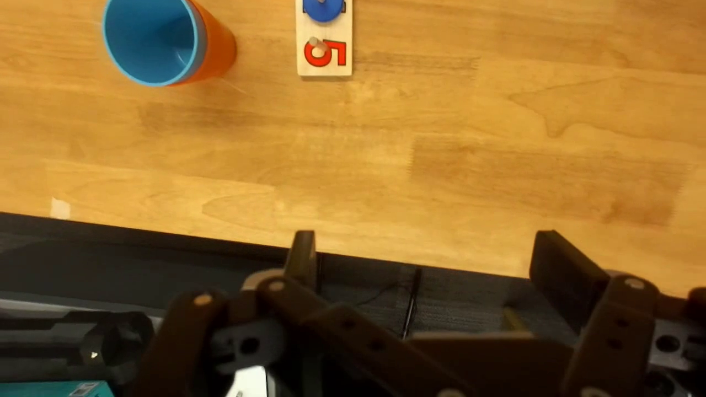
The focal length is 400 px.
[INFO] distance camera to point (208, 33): 33.5 centimeters
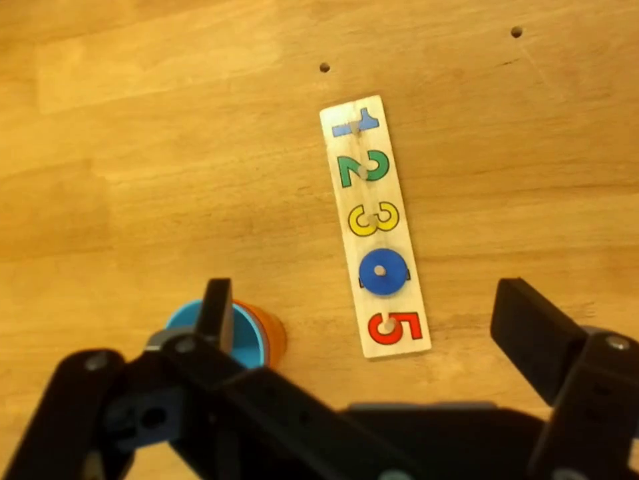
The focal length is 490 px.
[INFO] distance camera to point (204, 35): 47.3 centimeters
